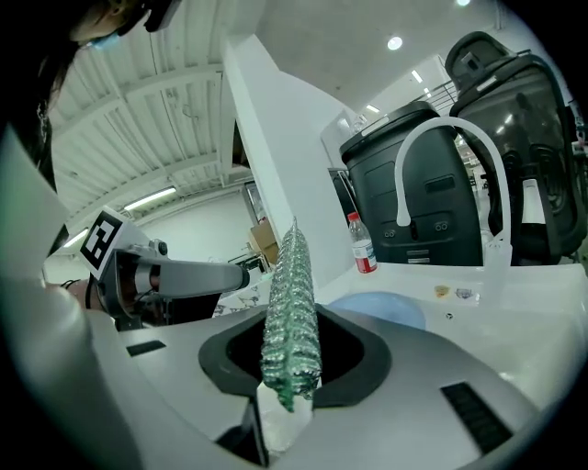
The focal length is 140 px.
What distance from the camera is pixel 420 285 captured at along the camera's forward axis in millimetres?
279

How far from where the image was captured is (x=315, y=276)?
1.653 ft

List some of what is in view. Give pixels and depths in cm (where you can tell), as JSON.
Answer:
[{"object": "scrubber", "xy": [292, 294]}, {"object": "white faucet", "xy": [400, 189], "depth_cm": 23.5}, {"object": "plate", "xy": [381, 307], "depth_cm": 29.9}]

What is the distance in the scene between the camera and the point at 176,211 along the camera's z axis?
10.356 feet

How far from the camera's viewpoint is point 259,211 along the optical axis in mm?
2301

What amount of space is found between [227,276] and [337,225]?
0.514 metres

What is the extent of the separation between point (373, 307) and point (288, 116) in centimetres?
78.0

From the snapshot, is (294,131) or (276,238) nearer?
(294,131)

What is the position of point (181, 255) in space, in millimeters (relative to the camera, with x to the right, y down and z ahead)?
(-3130, 511, 3150)

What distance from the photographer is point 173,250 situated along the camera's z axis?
10.089ft

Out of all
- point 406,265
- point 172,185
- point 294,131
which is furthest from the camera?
point 172,185

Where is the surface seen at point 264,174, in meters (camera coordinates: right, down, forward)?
(-0.141, -0.275, 0.575)

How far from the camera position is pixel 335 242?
1.815 feet

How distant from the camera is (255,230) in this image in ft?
5.058

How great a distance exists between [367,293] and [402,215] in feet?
0.772

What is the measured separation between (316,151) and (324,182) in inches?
5.75

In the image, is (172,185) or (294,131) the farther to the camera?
(172,185)

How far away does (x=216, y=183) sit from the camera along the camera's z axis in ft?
11.097
